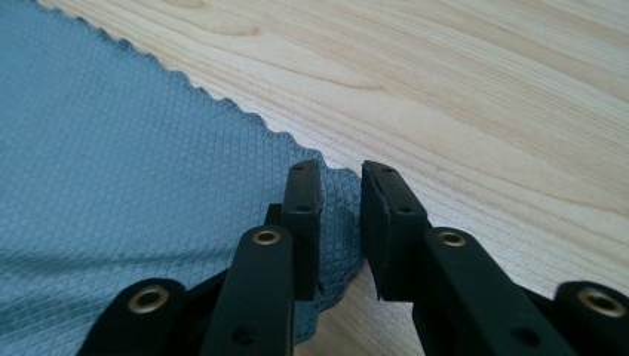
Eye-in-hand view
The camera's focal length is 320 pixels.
Which of these two is further from the camera: the cloth at (x=134, y=162), the surface at (x=165, y=289)? Answer in a sentence. Answer: Looking at the cloth at (x=134, y=162) and the surface at (x=165, y=289), the one further back is the cloth at (x=134, y=162).
Which of these two is further from the camera: the surface at (x=539, y=220), the surface at (x=312, y=40)? Answer in a sentence. Answer: Looking at the surface at (x=539, y=220) and the surface at (x=312, y=40), the one further back is the surface at (x=312, y=40).
Which of these two is further from the camera: the surface at (x=601, y=260), the surface at (x=331, y=63)? Answer in a sentence. Answer: Looking at the surface at (x=601, y=260) and the surface at (x=331, y=63), the one further back is the surface at (x=331, y=63).
How far is the surface at (x=592, y=104) from where the picture was taken? Answer in a sentence. Answer: Looking through the camera, the surface at (x=592, y=104) is about 143 millimeters away.
Along the viewing direction, how far away is the surface at (x=604, y=144)? Answer in a sentence. Answer: From the viewpoint of this photo, the surface at (x=604, y=144) is 134 millimeters away.
What's the straight distance from the surface at (x=165, y=289) over to the cloth at (x=134, y=162)? Answer in a sentence. Answer: distance from the surface at (x=165, y=289) to the cloth at (x=134, y=162) is roughly 58 millimeters
Let me check the distance from the surface at (x=604, y=144) to the surface at (x=312, y=40). Answer in a sentence. Answer: The straight-line distance between the surface at (x=604, y=144) and the surface at (x=312, y=40) is 133 millimeters.
